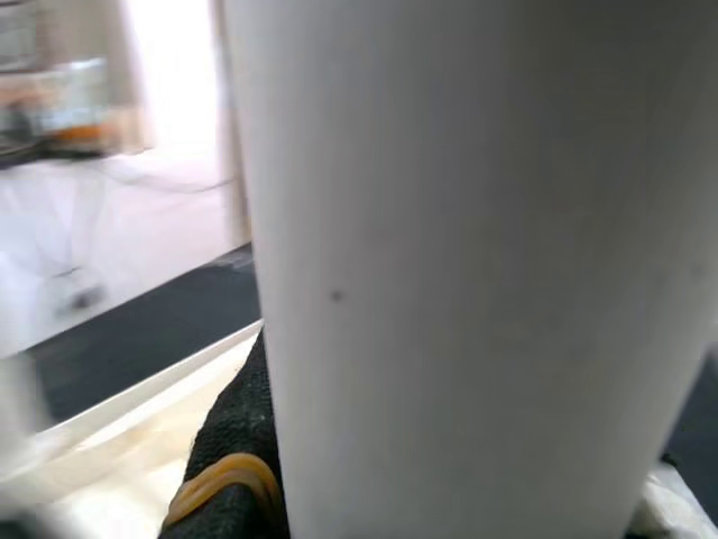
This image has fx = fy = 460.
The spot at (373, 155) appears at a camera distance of 44 mm.
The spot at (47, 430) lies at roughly 387 mm from the camera.
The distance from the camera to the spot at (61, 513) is 313 mm.
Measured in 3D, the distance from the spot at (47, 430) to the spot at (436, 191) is 465 mm.
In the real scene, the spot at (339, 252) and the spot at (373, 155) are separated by 11 mm, point to point.
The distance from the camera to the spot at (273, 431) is 69 mm.
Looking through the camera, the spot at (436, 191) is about 44 mm away.
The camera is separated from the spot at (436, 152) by 43 mm.
